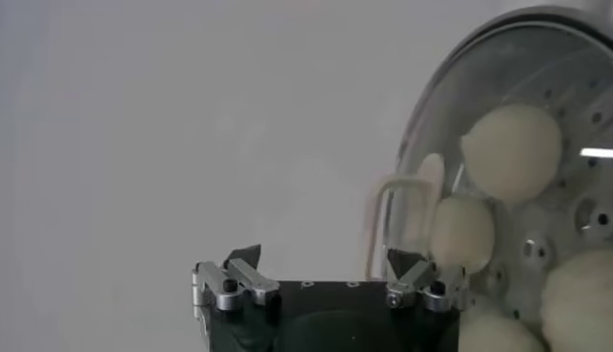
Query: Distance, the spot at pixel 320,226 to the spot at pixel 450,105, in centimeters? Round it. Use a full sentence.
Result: The actual distance between the spot at pixel 320,226 and the spot at pixel 450,105 is close to 34 centimetres.
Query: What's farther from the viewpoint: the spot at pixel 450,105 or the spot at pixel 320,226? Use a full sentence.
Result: For the spot at pixel 450,105 versus the spot at pixel 320,226, the deeper object is the spot at pixel 320,226.
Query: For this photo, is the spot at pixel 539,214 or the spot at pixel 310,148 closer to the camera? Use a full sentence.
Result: Weighing the spot at pixel 539,214 against the spot at pixel 310,148 for camera distance, the nearer is the spot at pixel 539,214.
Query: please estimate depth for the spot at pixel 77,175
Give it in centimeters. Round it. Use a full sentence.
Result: From the viewpoint of this photo, the spot at pixel 77,175 is 58 centimetres away.
